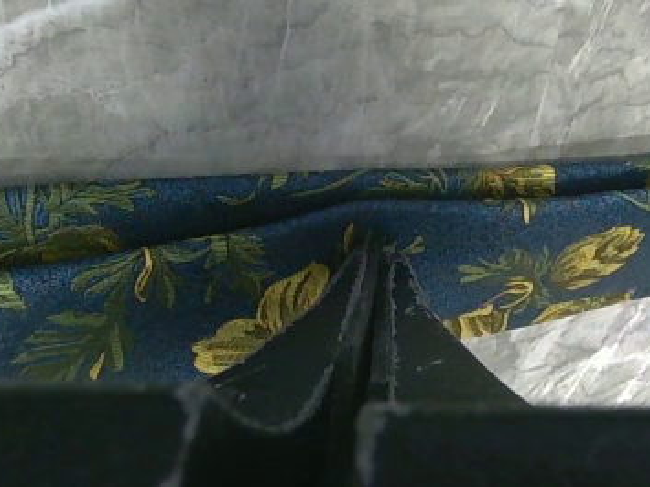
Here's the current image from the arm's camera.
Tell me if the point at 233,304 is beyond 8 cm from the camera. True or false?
True
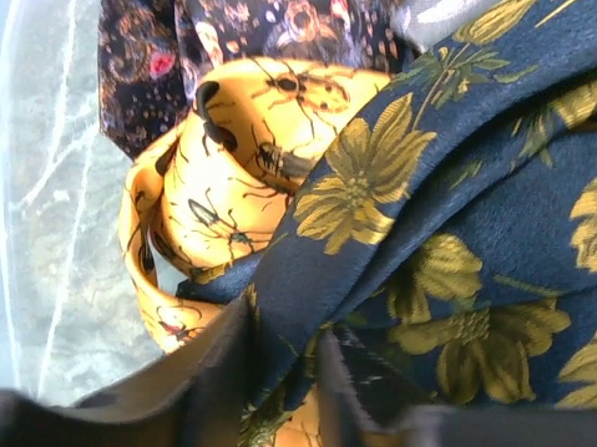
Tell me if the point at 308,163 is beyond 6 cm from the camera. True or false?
True
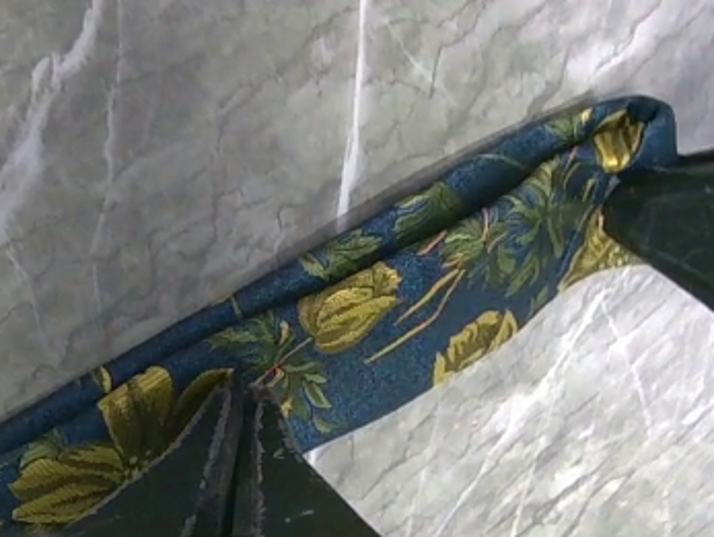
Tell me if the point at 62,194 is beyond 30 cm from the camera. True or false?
False
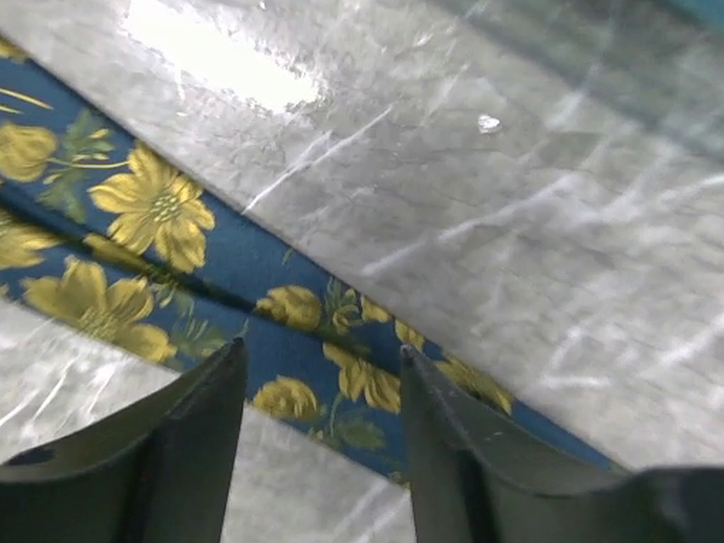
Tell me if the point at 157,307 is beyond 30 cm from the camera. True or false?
False
